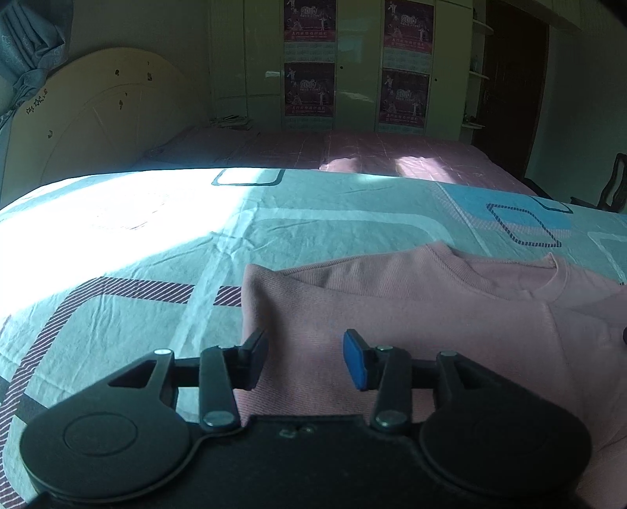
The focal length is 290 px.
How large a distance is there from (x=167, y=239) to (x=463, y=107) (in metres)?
2.601

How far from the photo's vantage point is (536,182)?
2.550 m

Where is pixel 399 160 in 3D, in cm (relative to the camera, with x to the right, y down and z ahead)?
(41.2, -47.7, 120.5)

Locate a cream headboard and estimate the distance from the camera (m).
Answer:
(98, 117), 0.868 m

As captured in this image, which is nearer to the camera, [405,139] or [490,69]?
[405,139]

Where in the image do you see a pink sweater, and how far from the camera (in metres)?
(431, 313), 0.217 metres

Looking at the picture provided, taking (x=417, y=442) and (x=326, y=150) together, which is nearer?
(x=417, y=442)

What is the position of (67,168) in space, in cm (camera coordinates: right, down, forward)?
(-89.8, -36.6, 77.1)

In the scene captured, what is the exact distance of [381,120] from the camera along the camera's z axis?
2118 millimetres

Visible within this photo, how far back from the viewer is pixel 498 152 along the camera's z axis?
2.539 metres

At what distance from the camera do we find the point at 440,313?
0.708 ft

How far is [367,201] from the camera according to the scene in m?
0.370

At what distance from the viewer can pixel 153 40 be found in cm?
109.7

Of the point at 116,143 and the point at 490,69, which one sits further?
the point at 490,69

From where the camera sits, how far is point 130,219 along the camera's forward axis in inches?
13.50

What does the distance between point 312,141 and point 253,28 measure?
1232 millimetres

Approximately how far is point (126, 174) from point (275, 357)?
0.501m

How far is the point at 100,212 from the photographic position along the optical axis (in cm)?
35.8

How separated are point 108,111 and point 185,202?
1.070 metres
